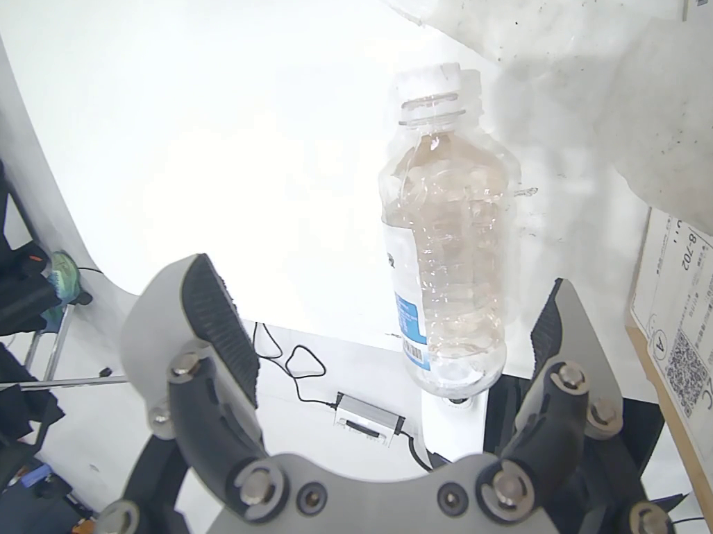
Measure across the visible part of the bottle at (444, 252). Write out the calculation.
Actual size ≈ 18.8 cm
Endpoints: (444, 64), (444, 397)
Size in the image = 397 - 64 = 333 px
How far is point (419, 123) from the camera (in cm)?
15.2
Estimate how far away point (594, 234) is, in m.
0.193
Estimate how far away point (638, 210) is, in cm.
18.0
